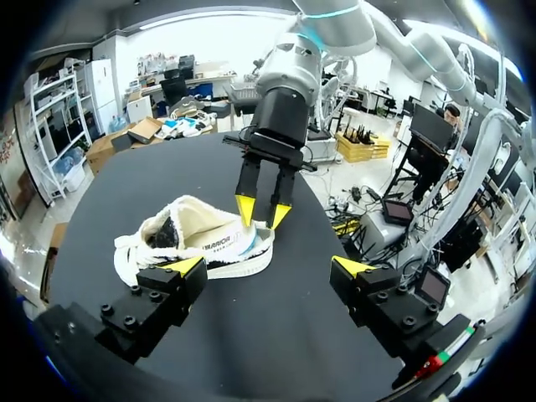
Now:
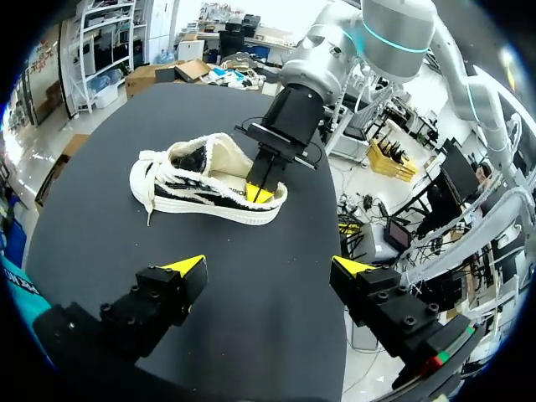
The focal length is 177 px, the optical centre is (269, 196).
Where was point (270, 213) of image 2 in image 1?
[265, 256]
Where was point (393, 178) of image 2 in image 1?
[370, 160]
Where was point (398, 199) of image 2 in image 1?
[383, 178]
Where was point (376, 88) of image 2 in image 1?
[322, 83]
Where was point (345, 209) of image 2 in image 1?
[338, 210]
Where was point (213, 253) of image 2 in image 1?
[224, 316]
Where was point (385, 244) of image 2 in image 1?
[389, 225]
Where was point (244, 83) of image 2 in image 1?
[197, 127]
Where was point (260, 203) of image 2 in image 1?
[249, 251]
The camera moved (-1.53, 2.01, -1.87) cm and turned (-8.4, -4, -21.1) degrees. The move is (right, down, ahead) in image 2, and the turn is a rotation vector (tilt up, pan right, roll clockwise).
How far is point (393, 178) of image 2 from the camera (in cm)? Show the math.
Same point in image 1: (370, 160)
Lens distortion: too large to triangulate
Depth ≈ 200.5 cm
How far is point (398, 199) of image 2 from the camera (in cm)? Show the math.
Same point in image 1: (383, 178)
Lens distortion: too large to triangulate
Depth ≈ 176.6 cm
